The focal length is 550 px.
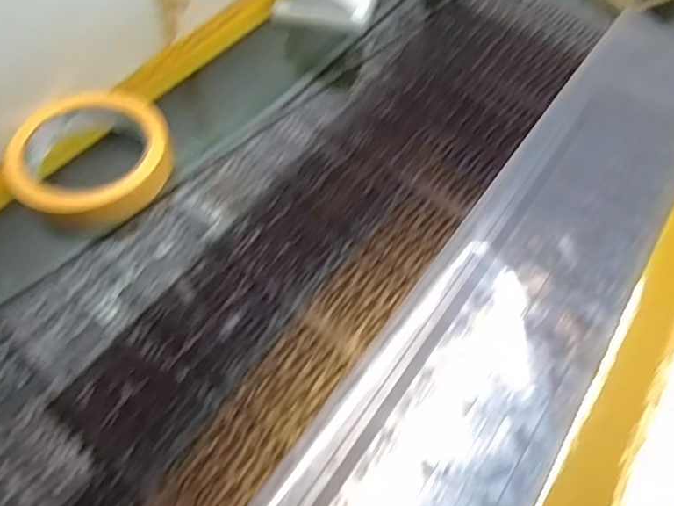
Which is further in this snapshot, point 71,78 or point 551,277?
point 71,78

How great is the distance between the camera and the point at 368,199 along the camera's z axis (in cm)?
36.0

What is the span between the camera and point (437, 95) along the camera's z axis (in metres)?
0.416

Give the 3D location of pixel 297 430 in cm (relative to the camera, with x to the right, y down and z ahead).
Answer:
(-2.0, 8.9, 27.3)

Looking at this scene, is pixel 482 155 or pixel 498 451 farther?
pixel 482 155

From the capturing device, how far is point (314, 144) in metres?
0.386

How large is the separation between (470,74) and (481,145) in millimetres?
80

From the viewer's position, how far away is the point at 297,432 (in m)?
0.272

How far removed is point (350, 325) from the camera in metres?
0.306

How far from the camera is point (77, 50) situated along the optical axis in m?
0.387

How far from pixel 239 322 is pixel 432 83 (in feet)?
0.797

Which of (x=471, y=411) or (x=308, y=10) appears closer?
(x=471, y=411)

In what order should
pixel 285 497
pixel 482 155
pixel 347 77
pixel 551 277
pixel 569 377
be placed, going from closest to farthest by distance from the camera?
1. pixel 285 497
2. pixel 569 377
3. pixel 551 277
4. pixel 482 155
5. pixel 347 77

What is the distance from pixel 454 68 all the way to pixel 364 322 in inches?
9.39

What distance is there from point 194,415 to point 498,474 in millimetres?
153

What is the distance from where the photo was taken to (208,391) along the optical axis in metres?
0.284

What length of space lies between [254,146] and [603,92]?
0.258 meters

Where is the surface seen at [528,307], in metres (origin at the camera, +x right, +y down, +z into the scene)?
(0.109, 0.031, 0.310)

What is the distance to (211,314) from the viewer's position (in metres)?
0.311

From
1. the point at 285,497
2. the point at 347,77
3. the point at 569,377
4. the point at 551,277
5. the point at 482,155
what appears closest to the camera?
the point at 285,497

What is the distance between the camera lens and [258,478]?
260 millimetres

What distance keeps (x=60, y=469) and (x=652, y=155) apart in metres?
0.412

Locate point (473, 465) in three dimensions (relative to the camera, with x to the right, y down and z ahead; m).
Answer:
(0.066, 0.103, 0.263)
